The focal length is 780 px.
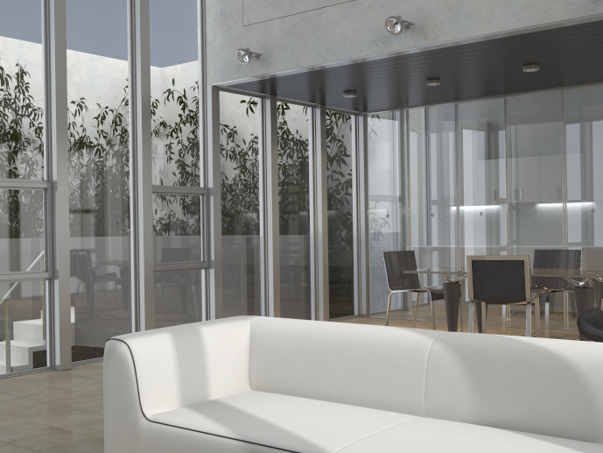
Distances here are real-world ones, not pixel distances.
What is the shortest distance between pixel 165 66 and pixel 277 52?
1.16 meters

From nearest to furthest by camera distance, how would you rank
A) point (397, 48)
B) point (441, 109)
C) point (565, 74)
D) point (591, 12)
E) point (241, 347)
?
point (241, 347), point (591, 12), point (397, 48), point (565, 74), point (441, 109)

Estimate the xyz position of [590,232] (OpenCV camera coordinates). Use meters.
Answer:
(3.14, 0.07, 8.34)

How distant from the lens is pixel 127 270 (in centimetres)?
740

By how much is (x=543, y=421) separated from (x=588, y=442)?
0.20 meters

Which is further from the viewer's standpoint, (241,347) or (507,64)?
(507,64)

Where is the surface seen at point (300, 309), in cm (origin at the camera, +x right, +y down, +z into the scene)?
(-1, 100, 936)

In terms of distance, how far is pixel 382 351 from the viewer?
11.3 ft

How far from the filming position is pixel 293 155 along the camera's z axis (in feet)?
30.5

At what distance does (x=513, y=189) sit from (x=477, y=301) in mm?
1607

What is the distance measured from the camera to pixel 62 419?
495 centimetres

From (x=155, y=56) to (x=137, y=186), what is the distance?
4.32 ft

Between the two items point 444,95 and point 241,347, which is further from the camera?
point 444,95

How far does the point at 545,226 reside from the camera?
8.67 m

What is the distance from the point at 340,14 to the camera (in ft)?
23.1

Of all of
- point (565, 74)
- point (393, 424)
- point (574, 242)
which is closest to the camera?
point (393, 424)

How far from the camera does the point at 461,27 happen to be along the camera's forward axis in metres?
6.26

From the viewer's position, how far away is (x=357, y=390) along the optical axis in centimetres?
349

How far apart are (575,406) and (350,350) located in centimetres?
106

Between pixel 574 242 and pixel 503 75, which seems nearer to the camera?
pixel 503 75

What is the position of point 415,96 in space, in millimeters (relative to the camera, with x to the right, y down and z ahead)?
(1328, -1510, 9012)

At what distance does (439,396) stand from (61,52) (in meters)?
4.93

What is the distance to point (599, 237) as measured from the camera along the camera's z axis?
8261 millimetres
